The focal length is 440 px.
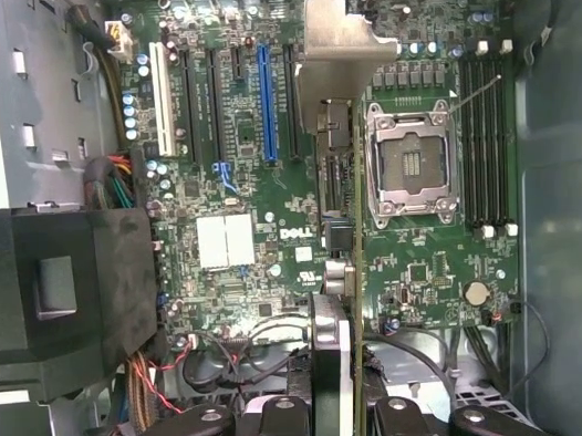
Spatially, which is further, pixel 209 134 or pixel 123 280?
pixel 209 134

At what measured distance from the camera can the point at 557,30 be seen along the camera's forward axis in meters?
0.30

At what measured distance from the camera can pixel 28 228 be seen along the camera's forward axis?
0.22 metres

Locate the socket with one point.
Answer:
(411, 161)

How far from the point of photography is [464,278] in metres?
0.37

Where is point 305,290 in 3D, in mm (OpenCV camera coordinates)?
(13, 61, 366)

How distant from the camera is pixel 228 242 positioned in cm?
35.9

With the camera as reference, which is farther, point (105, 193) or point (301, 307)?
point (301, 307)

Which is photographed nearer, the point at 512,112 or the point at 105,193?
the point at 105,193

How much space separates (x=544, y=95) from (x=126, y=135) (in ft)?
1.07

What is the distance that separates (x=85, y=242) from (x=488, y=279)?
12.27 inches

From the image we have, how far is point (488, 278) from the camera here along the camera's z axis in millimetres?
366

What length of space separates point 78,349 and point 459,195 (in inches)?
11.85

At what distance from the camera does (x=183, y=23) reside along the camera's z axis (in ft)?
1.17

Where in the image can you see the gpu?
[339,332]

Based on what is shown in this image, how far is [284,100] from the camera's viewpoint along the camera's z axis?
1.171ft

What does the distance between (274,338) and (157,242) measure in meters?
0.13

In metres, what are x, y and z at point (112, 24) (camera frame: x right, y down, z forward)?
(-0.131, -0.142, 0.331)

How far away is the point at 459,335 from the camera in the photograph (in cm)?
38.0
